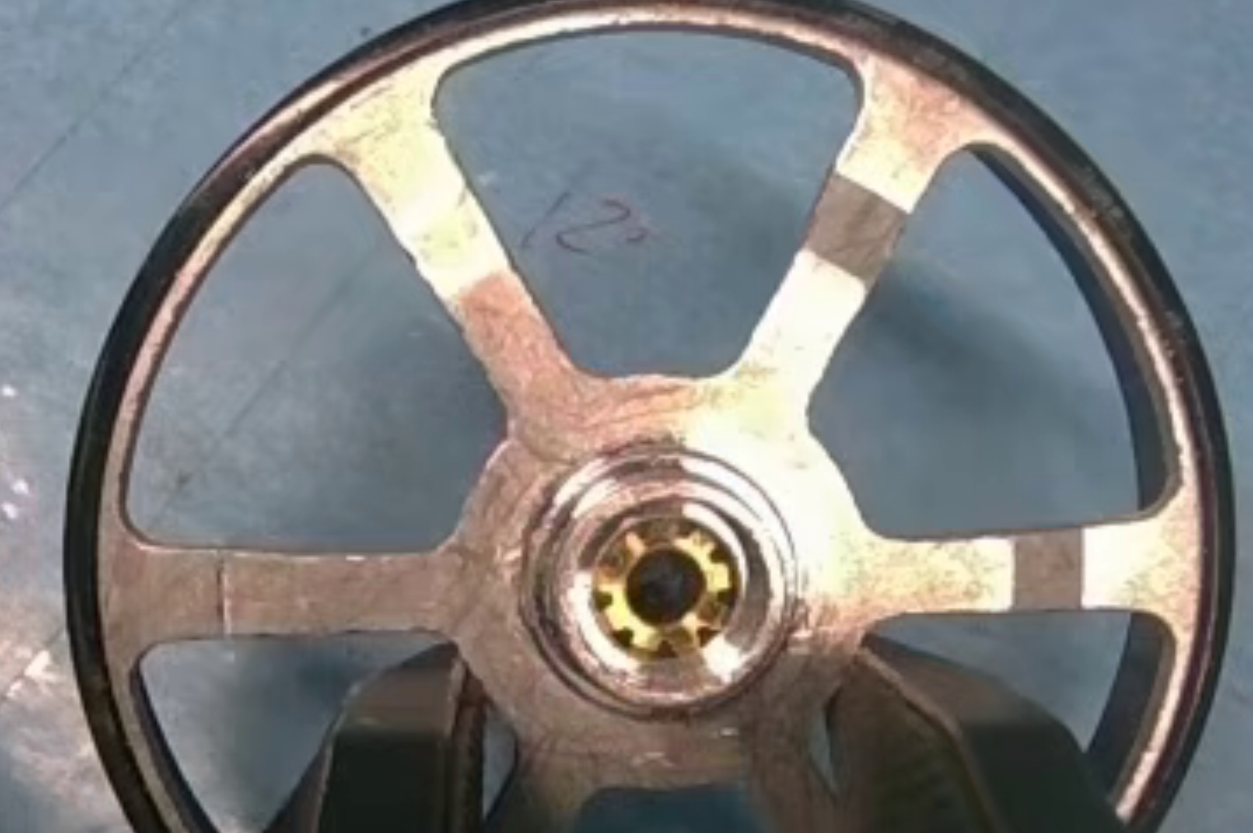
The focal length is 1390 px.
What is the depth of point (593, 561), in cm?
9.3
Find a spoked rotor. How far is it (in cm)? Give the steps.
Location: (659, 582)
Edge pixels: (78, 446), (1225, 491)
Span in the image = sqrt((1225 - 78)**2 + (491 - 446)**2) = 1148 px
Actual span ~ 8.0 cm
Depth = focal length * actual span / span in the image = 1390 * 8.0 / 1148 = 9.7 cm
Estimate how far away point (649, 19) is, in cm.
9.7
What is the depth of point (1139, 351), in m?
0.096
